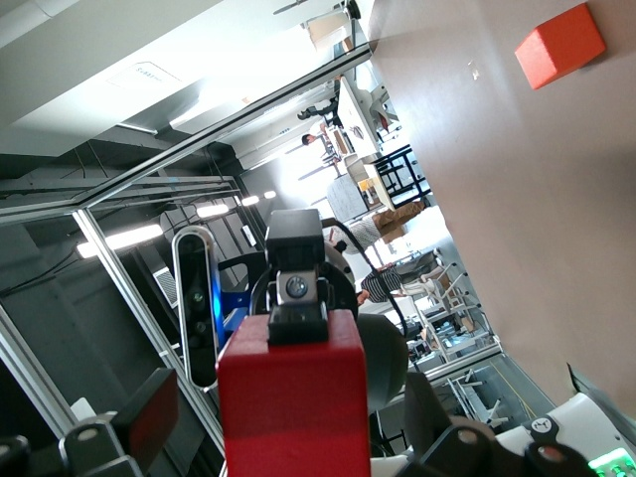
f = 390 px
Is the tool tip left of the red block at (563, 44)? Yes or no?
yes

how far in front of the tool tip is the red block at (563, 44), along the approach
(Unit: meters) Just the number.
0.22

